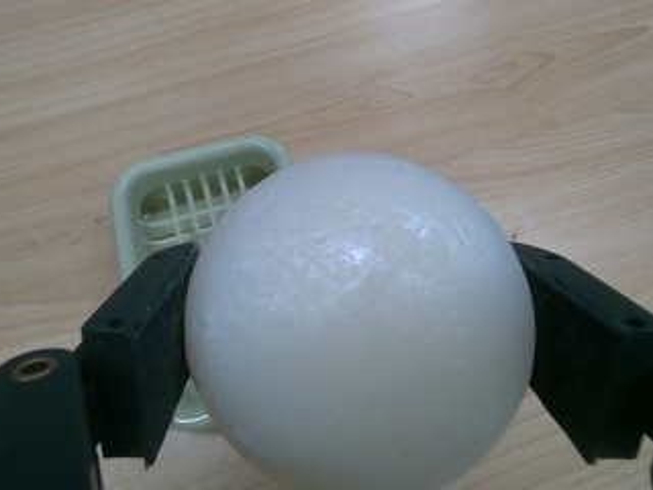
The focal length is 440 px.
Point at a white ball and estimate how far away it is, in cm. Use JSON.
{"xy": [360, 311], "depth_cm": 7.2}
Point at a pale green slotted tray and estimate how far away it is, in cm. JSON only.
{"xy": [176, 188], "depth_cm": 21.5}
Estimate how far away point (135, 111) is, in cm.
25.3
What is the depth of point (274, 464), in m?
0.07
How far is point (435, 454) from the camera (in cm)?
7.3
